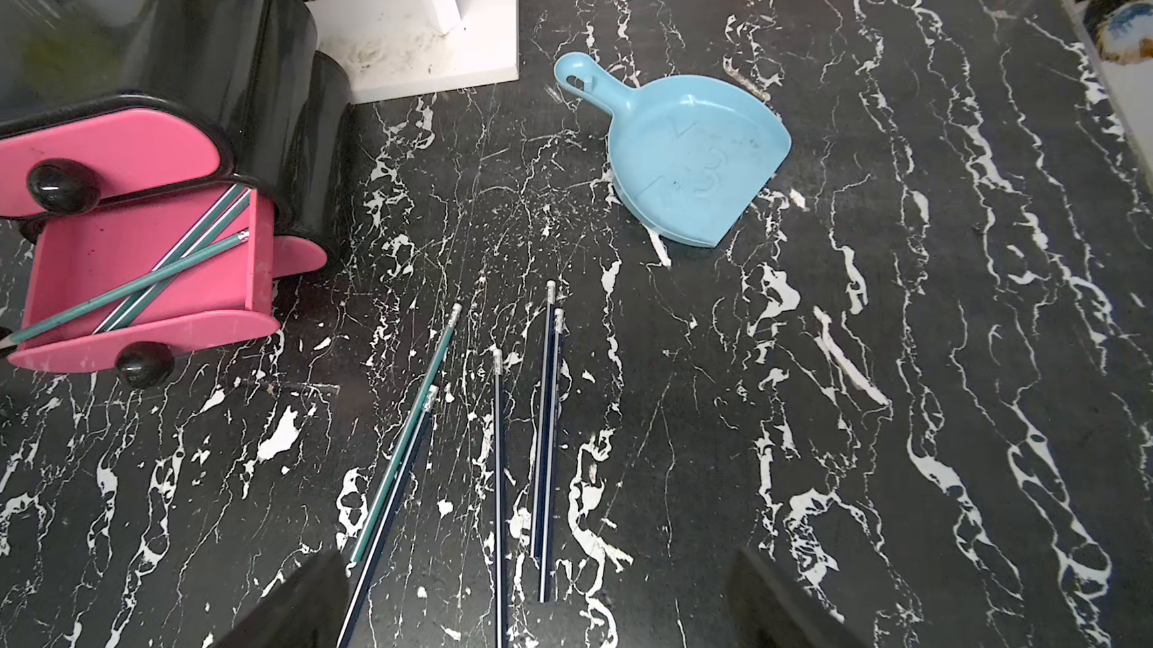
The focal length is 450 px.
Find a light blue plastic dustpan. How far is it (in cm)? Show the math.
Location: (694, 156)
Edge pixels: (565, 54), (751, 201)
Size in the image = √((751 − 565)² + (201 − 54)²) = 237 px
Real size ≈ 20.4 cm
Distance from the camera = focal length × real size ÷ size in the image = 450 × 20.4 ÷ 237 = 38.7 cm
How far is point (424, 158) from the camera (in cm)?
43.4
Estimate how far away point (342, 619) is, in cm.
9.3
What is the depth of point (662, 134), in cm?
39.4
